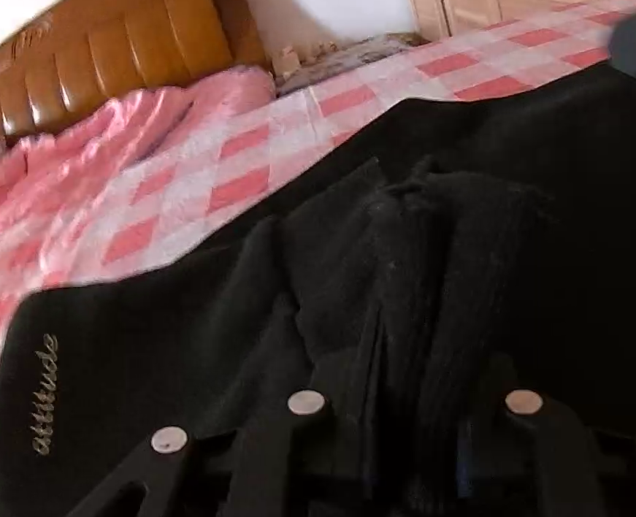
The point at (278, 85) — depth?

~1501 mm.

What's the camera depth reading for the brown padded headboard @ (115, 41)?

~1439 mm.

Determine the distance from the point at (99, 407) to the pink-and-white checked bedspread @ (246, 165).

~270 mm.

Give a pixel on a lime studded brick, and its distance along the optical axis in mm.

Not in view.

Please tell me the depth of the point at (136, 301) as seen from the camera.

~222 mm.

